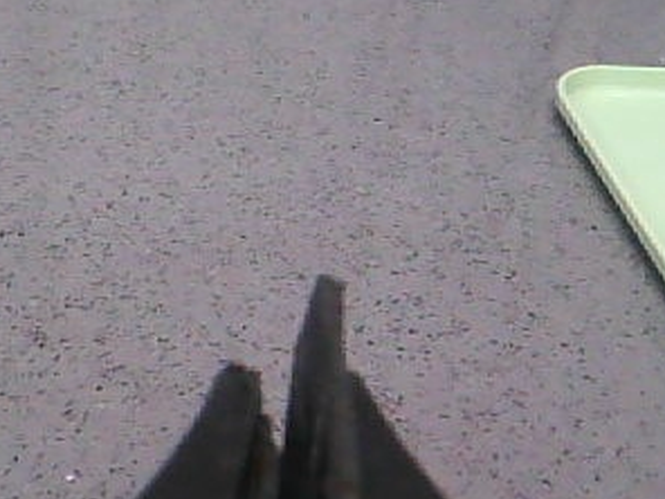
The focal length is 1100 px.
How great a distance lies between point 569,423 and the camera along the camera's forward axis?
0.367 metres

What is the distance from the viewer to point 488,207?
46.6 centimetres

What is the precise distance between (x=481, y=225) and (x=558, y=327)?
0.210ft

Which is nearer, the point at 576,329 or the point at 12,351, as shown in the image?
the point at 12,351

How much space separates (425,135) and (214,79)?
10.8cm

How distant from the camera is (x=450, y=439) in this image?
355 millimetres

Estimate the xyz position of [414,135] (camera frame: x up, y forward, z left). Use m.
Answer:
(0.053, 0.511, -0.038)

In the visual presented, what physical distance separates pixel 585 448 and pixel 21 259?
8.19 inches

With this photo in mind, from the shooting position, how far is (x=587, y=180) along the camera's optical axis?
49.5 centimetres

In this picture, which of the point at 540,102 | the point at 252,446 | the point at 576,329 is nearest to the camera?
the point at 252,446

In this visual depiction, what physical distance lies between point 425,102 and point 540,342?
17.8cm

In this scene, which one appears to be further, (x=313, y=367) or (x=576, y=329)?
(x=576, y=329)

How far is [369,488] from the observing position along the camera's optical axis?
0.303ft

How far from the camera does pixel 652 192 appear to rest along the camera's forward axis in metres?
0.491

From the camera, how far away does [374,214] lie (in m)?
0.453

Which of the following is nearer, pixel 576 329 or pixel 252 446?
pixel 252 446

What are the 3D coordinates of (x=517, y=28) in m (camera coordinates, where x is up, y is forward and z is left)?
(0.126, 0.626, -0.106)

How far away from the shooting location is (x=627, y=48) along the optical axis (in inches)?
24.45

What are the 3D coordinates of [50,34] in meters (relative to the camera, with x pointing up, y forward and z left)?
(0.109, 0.550, 0.143)

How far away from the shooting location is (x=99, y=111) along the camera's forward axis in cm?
49.4

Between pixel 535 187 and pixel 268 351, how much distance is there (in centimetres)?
16.6

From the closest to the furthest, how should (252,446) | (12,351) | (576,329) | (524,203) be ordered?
(252,446), (12,351), (576,329), (524,203)

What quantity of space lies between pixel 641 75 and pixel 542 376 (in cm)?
24.1
